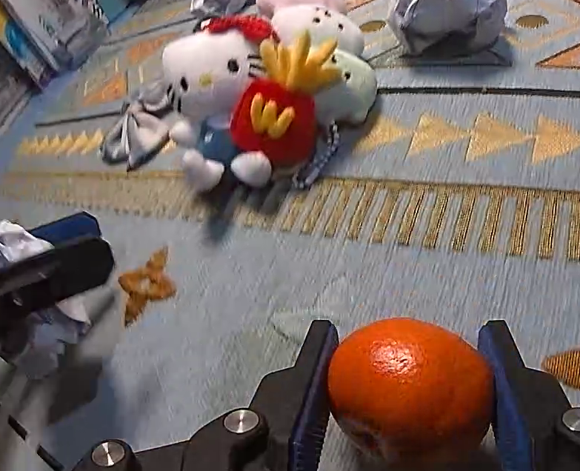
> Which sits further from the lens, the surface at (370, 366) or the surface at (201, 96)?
the surface at (201, 96)
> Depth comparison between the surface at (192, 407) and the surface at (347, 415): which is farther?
the surface at (192, 407)
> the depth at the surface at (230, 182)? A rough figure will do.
23 cm
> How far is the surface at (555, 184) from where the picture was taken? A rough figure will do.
15 cm
